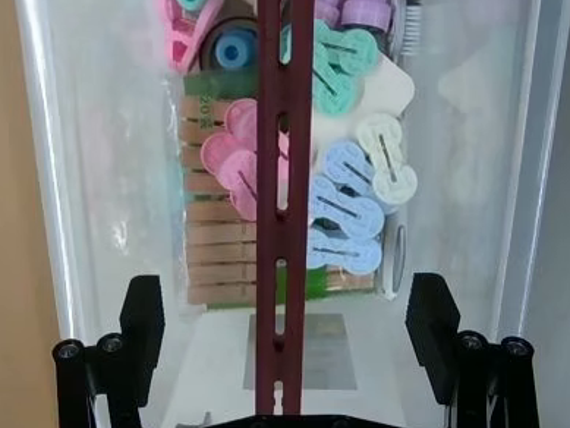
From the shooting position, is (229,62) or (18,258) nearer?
(229,62)

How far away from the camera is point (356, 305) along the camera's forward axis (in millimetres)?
395

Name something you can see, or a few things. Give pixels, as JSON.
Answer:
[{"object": "basket", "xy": [34, 88]}]

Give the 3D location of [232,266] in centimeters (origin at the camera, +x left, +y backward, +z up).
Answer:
(3.4, -36.8, -3.4)

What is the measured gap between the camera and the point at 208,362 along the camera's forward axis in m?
0.352

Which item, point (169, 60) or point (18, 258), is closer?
point (169, 60)

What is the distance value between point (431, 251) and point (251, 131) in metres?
0.156

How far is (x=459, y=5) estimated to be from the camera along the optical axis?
353 millimetres

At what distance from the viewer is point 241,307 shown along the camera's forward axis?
0.379m

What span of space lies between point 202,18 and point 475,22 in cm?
16.2

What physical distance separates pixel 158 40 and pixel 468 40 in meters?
0.185

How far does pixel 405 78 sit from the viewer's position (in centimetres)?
35.3

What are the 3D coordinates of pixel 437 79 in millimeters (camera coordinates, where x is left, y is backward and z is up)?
(-94, -366, 83)

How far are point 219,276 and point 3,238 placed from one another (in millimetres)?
195

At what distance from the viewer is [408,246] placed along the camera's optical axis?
395mm

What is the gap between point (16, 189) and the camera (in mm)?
428

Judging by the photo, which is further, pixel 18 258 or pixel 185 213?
pixel 18 258

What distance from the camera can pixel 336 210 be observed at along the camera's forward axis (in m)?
0.351
